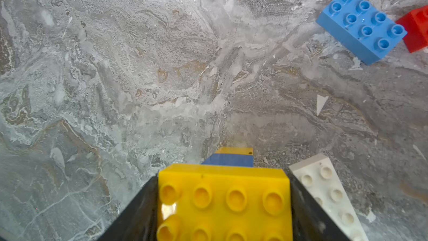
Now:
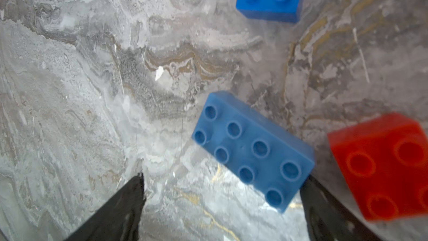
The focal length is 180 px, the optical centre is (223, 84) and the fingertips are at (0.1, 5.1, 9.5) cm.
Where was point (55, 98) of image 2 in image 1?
out of view
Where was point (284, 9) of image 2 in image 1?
out of view
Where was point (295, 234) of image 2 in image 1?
[373, 81]
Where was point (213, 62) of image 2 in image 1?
out of view
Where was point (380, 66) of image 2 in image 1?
out of view
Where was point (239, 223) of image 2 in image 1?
[332, 83]
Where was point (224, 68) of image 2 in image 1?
out of view
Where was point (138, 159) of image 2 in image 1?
[235, 48]
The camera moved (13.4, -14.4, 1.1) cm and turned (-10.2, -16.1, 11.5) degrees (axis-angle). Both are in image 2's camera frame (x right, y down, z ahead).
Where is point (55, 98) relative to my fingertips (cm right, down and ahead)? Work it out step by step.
Match in image 1: out of view, so can't triangulate
Depth by eye ≈ 23.6 cm
Right of the camera = (x − centre x) × depth ÷ focal length = (55 − 223) × 23.6 ÷ 180 = -22.0 cm
Down from the camera = (y − centre y) × depth ÷ focal length = (98 − 84) × 23.6 ÷ 180 = 1.8 cm
Offset = (right, down, depth) − fingertips = (-22.0, 1.8, 23.6) − (0.1, 5.1, 9.5) = (-22.1, -3.3, 14.1) cm
Between the fingers? no
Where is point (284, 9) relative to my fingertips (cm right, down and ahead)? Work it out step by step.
Match in image 1: out of view, so can't triangulate
Depth by eye ≈ 8.7 cm
Right of the camera ≈ 3.0 cm
Down from the camera ≈ -3.4 cm
Offset = (right, down, depth) − fingertips = (3.0, -3.4, 8.7) − (0.1, 5.1, 9.5) = (2.9, -8.5, -0.8) cm
Between the fingers? no
